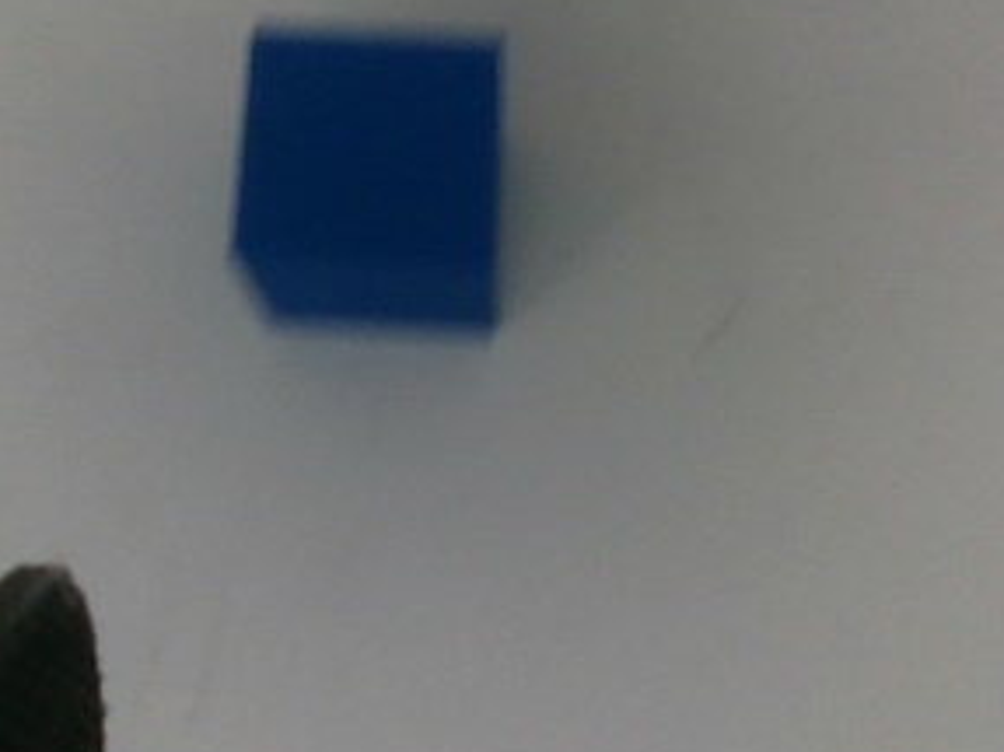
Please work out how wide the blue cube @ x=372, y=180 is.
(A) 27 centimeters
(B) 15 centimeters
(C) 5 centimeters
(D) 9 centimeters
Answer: C
